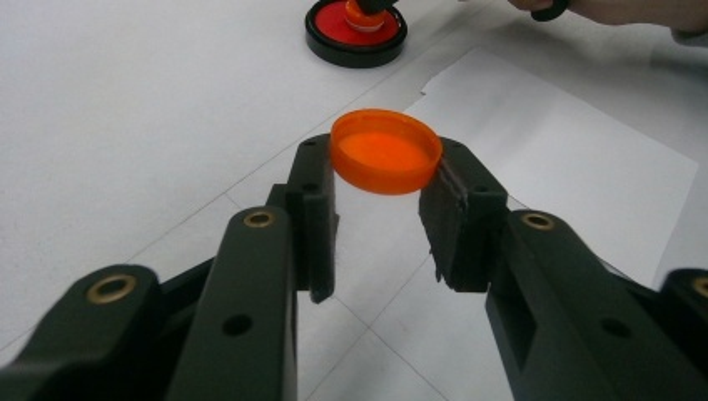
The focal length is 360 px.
I'd like to know the width of the orange round cap at column 384, row 146. (in centimeters) Answer in a sentence. -> I'd put it at 3 cm.
How far away does the white paper sheet at column 576, row 164 sit from the point where this was shot? (in centimeters) Answer in a sentence. -> I'd estimate 20 cm.
Which is further into the scene, the orange round cap at column 384, row 146 or the red disc at column 331, row 20? Answer in a sentence. -> The farther one is the red disc.
